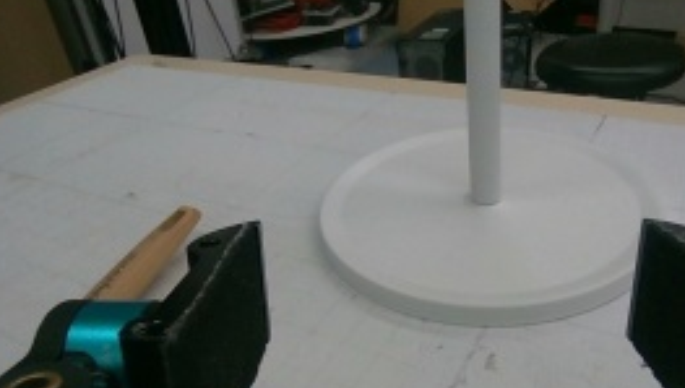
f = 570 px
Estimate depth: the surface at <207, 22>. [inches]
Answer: It's 97.6 inches away.
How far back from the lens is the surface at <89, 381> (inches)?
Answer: 2.5 inches or so.
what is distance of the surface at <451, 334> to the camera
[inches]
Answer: Roughly 10.5 inches.
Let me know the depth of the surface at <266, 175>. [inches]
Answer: 17.4 inches.
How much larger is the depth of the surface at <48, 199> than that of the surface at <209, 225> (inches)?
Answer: The surface at <48, 199> sits 2.6 inches further back.
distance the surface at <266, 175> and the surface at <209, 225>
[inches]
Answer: I'd say 2.8 inches.
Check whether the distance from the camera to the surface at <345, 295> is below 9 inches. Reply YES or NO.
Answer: NO.
